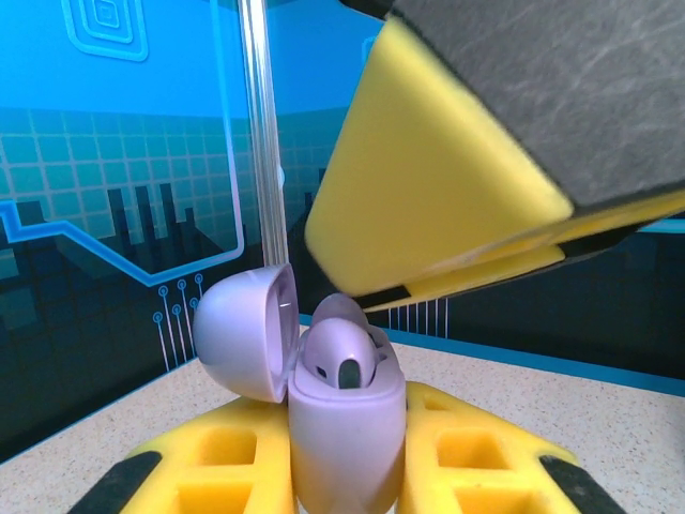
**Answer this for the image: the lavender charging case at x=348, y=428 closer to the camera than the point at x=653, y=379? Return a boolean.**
true

